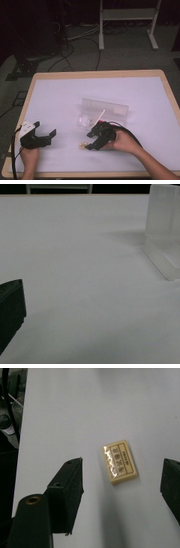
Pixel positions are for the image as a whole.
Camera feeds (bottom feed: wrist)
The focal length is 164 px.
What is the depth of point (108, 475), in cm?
14.5
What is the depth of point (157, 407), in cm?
16.3
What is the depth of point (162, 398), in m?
0.166
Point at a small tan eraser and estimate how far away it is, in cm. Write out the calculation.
Location: (120, 461)
Edge pixels: (113, 443), (125, 480)
Size in pixels = sqrt((125 - 113)^2 + (480 - 443)^2) = 39 px
Real size: about 3.3 cm
Distance = focal length * real size / size in pixels = 164 * 3.3 / 39 = 13.9 cm
